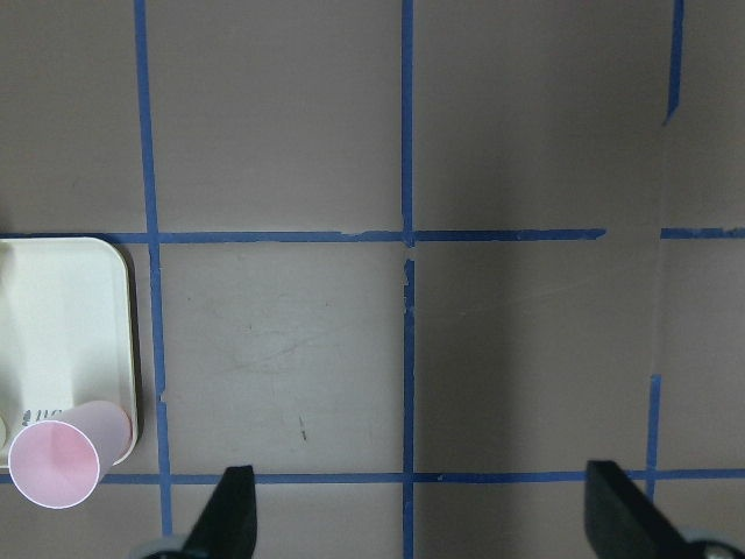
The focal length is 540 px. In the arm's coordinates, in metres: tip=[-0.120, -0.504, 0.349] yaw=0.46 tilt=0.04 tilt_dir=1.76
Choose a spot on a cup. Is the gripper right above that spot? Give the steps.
Cup: at (61, 457)
Going straight down, the gripper lands at: (388, 313)
Error right in the image ~ -0.293 m
Error up in the image ~ -0.115 m
Image right, in the arm's axes = (cos(yaw), sin(yaw)) = (cos(0.46), sin(0.46)) = (0.896, 0.444)
Image up, in the arm's axes = (-sin(yaw), cos(yaw)) = (-0.444, 0.896)
Move = error right * image right + error up * image up = -0.293 * (0.896, 0.444) + (-0.115) * (-0.444, 0.896) = (-0.211, -0.233) m
New position = tip + move = (-0.120, -0.504) + (-0.211, -0.233) = (-0.331, -0.737) m
Length of the move = sqrt((-0.211)**2 + (-0.233)**2) = 0.314 m
Lined up (within 0.02 m)? 0.314 >= 0.02, so no
